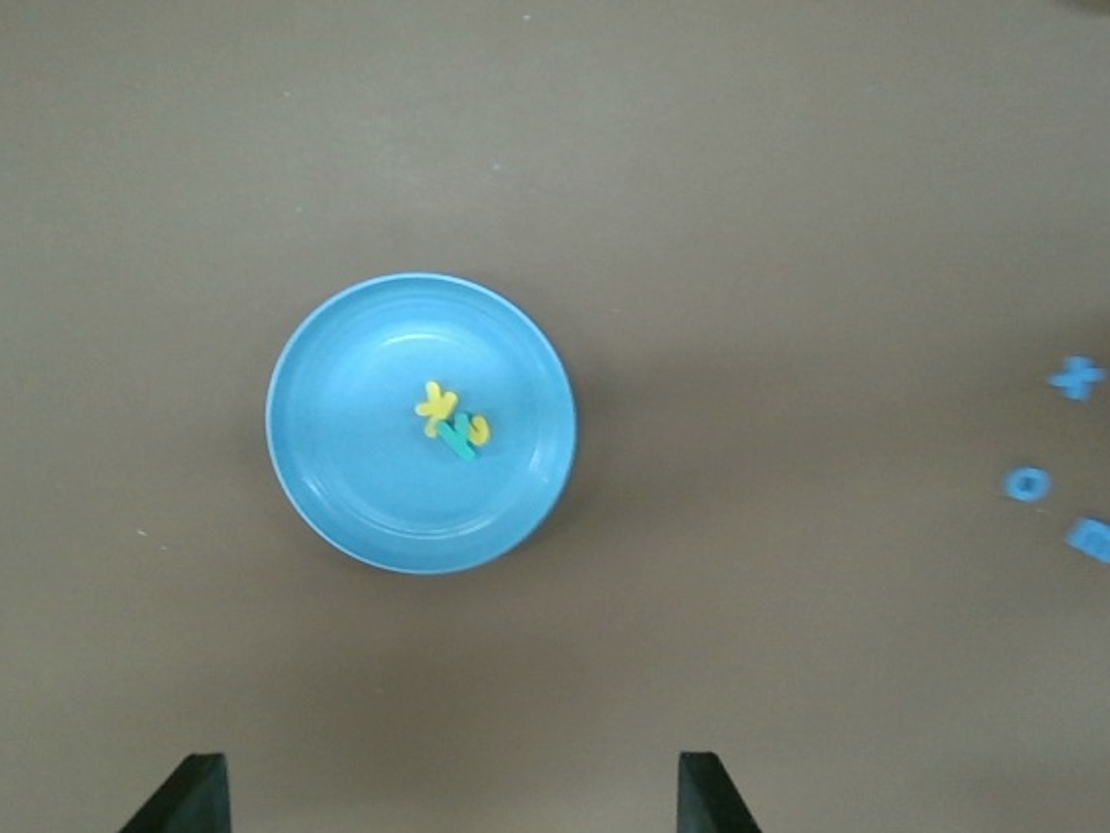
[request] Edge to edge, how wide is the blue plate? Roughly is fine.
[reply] 199 mm
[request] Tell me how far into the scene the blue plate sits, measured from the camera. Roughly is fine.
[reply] 522 mm
